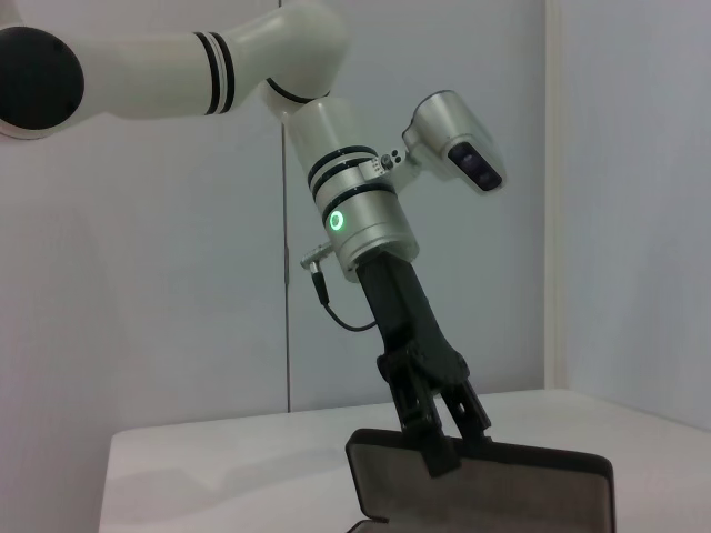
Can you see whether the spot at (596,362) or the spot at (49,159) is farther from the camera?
spot at (596,362)

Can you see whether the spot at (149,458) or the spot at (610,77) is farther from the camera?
spot at (610,77)

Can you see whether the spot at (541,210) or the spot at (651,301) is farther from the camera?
spot at (541,210)

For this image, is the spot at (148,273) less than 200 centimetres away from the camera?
Yes.

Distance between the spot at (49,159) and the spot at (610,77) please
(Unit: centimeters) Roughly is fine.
65

